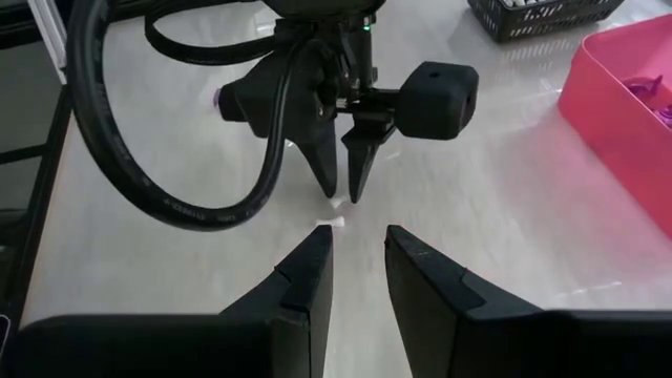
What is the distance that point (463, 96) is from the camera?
0.185 m

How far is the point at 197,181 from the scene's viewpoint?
325mm

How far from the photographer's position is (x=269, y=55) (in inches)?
7.99

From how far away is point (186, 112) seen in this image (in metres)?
0.373

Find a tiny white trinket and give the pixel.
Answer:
(336, 223)

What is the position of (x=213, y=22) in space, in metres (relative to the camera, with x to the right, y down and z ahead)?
(-0.161, -0.223, 0.457)

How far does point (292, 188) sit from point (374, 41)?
216 mm

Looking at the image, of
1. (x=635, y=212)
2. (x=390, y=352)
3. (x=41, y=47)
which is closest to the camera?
(x=390, y=352)

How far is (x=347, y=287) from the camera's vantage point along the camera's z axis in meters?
0.262

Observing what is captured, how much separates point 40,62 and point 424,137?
1.721 ft

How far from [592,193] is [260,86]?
279 mm

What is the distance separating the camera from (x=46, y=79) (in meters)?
0.429

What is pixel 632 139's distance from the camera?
25.7 cm

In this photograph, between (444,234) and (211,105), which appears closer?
(444,234)

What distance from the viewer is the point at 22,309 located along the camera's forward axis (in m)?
0.275

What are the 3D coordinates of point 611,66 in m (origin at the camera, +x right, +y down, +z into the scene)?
(0.257, -0.113, 0.313)

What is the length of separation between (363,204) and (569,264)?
0.163 metres

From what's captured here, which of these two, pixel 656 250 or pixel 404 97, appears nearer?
pixel 404 97
